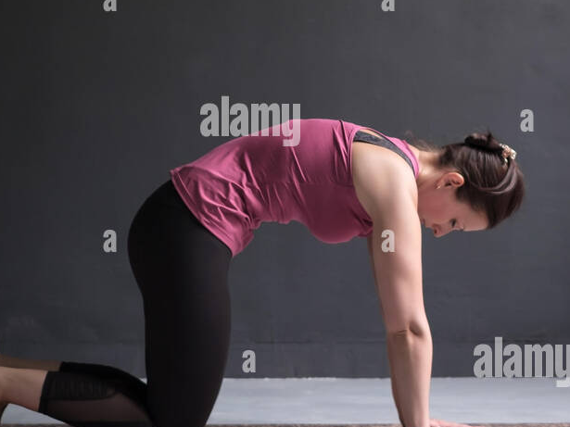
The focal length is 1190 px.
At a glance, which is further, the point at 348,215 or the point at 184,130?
the point at 184,130

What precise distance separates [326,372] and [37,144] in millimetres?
1336

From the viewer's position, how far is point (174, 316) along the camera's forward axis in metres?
2.61

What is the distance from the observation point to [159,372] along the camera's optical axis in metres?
2.64

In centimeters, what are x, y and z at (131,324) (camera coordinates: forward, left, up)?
(430, 56, -40)

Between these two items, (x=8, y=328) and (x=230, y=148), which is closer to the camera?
(x=230, y=148)

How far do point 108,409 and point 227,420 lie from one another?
74cm

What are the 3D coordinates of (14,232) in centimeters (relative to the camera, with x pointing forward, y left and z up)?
(429, 98, -7)

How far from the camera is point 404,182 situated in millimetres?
2578

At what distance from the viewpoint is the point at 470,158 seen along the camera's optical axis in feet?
8.64

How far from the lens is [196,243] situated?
2639 millimetres

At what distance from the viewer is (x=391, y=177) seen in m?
2.57

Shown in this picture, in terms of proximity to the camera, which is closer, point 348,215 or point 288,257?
point 348,215

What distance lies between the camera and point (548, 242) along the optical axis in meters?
4.37

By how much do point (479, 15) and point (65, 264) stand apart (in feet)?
5.80

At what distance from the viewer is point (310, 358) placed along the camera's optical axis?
431 centimetres

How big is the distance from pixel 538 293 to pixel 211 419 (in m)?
1.53

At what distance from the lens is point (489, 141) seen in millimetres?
2670

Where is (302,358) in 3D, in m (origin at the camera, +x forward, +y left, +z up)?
(4.31, -0.06, -0.52)

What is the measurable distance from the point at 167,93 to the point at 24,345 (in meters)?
1.05

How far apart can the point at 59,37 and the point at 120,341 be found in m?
1.13
